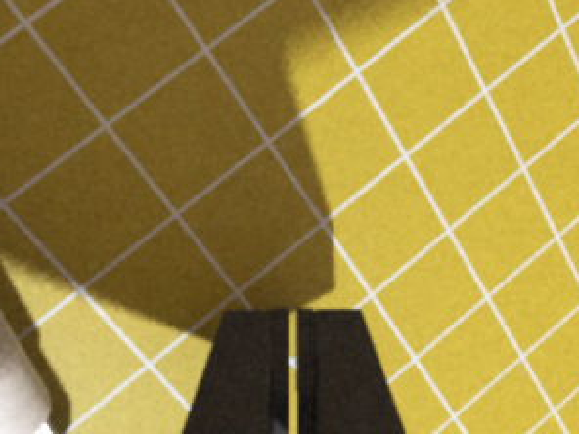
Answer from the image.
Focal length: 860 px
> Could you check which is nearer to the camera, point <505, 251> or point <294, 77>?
Point <294, 77>.
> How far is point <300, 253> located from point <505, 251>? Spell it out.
Four centimetres.
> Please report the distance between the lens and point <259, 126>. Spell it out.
Eleven centimetres.
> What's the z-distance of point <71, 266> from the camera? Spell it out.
Eleven centimetres.
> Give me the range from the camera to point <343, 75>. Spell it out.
Eleven centimetres.
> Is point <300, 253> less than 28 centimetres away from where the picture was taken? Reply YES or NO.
YES.
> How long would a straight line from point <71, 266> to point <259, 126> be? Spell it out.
Three centimetres.
